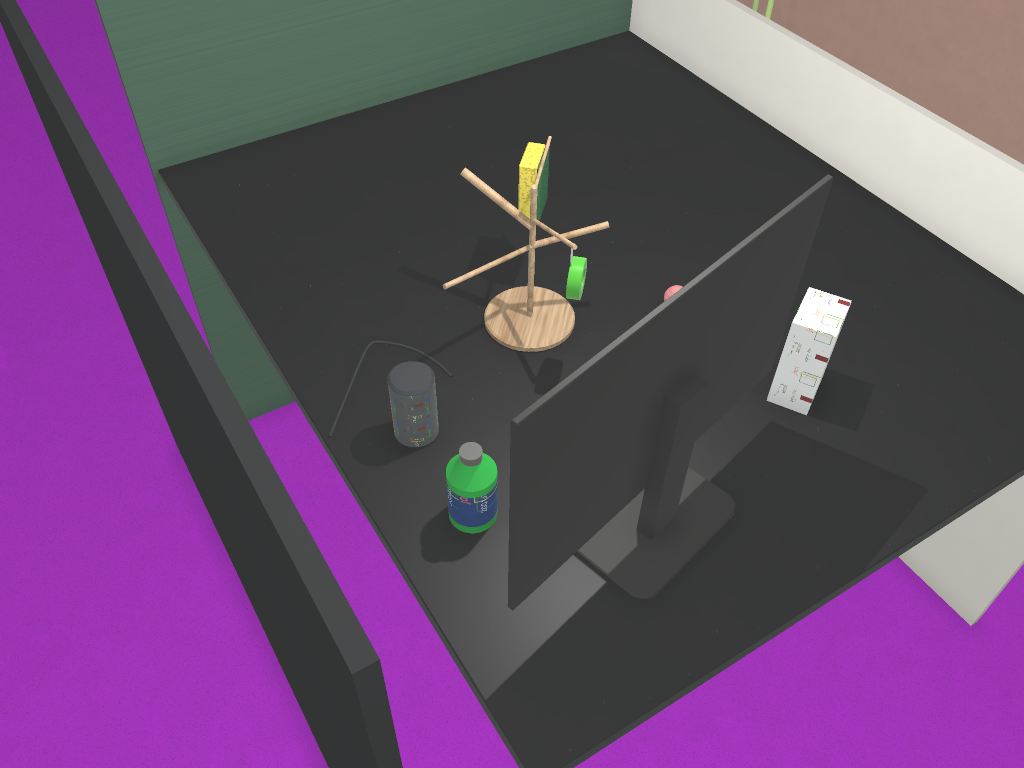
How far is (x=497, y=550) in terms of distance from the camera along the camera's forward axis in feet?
3.965

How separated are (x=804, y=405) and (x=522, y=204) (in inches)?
20.95

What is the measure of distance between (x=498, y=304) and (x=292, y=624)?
72.4cm

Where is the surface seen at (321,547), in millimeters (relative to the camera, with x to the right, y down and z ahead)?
(-450, 386, 2124)

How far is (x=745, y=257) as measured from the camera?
98.8cm

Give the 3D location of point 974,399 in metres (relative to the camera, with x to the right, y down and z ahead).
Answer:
(0.722, 0.024, 1.404)

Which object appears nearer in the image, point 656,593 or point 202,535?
point 656,593

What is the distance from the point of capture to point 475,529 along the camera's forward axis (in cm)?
122.0

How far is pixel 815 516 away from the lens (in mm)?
1252

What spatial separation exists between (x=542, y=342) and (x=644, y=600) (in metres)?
0.475

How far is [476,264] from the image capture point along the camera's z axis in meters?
1.613

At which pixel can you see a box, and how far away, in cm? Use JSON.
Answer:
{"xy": [808, 350], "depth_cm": 129.4}

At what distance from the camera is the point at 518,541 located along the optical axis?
0.940 m

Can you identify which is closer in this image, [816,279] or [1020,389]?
[1020,389]

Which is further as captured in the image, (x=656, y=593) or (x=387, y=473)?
(x=387, y=473)

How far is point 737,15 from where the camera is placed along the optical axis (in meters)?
1.901

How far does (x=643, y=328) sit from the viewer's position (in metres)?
0.886
